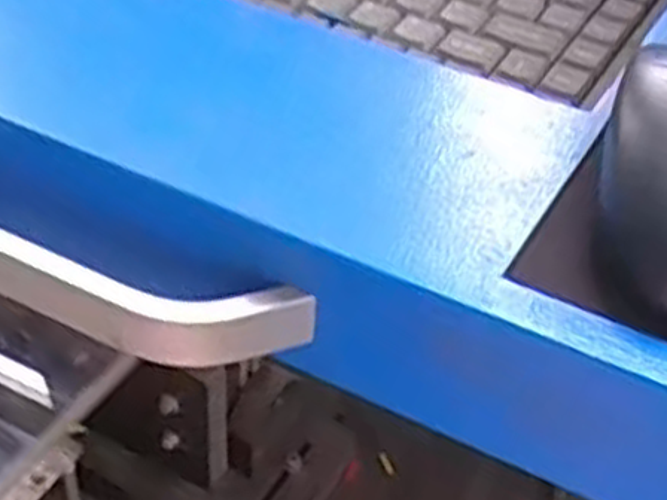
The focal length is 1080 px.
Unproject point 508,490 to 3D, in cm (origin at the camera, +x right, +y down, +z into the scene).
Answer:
(10.7, 14.7, 66.1)

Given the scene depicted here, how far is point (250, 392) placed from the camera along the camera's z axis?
645 millimetres

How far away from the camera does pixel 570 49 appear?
1.271 feet

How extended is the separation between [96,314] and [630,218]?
13.9cm

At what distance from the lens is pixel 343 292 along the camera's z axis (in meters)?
0.286

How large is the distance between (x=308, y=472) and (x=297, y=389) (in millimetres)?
52

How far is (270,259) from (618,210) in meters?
0.092

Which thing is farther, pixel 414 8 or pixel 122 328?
pixel 414 8

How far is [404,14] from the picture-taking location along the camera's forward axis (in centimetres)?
40.4

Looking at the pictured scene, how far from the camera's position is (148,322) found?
28.4 cm

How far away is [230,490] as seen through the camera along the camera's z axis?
2.097 ft

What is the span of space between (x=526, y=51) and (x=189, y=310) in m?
0.175

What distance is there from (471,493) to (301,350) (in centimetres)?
40.3

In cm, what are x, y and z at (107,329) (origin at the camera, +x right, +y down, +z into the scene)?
(-5.9, 2.1, 28.6)

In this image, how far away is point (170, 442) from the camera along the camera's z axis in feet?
1.983

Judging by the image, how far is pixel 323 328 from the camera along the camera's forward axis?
0.289 meters

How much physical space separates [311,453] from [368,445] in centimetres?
4.0

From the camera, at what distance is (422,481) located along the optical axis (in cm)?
67.1

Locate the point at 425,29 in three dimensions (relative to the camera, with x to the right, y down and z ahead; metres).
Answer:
(0.034, -0.082, 0.397)
